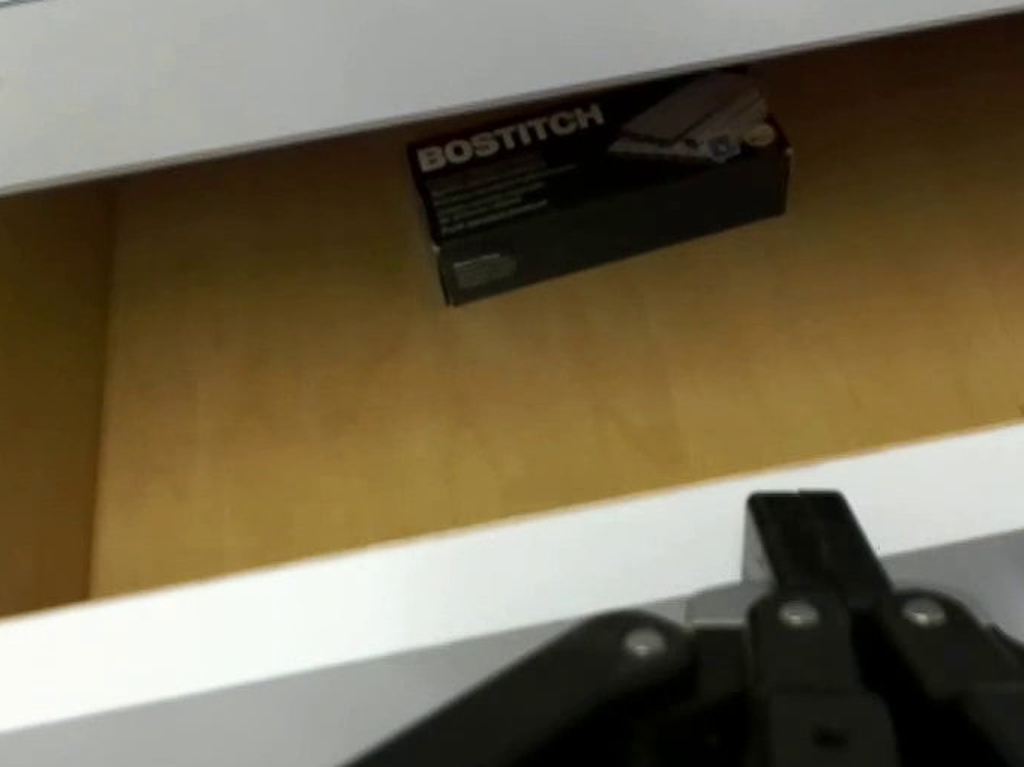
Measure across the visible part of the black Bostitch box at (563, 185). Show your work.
True size ≈ 11.1 cm
Opposite edges: (425, 225), (779, 125)
Size in the image = √((779 − 425)² + (225 − 125)²) = 368 px
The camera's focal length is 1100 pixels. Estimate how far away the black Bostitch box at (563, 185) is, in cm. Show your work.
Depth = focal length × true size / size in the image = 1100 × 11.1 / 368 = 33.2 cm
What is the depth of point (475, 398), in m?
0.315
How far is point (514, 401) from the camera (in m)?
0.317
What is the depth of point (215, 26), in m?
0.209
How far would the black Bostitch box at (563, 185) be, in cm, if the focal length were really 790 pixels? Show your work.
Depth = focal length × true size / size in the image = 790 × 11.1 / 368 = 23.8 cm
